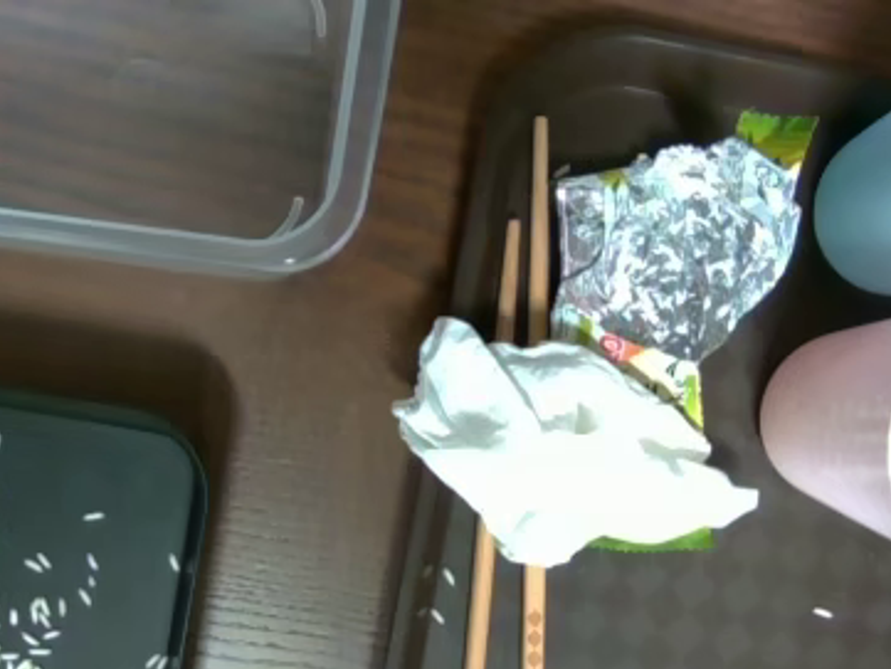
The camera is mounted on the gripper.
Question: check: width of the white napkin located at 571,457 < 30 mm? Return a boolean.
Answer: False

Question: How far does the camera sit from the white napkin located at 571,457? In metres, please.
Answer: 0.245

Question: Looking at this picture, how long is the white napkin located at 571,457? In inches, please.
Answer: 3.9

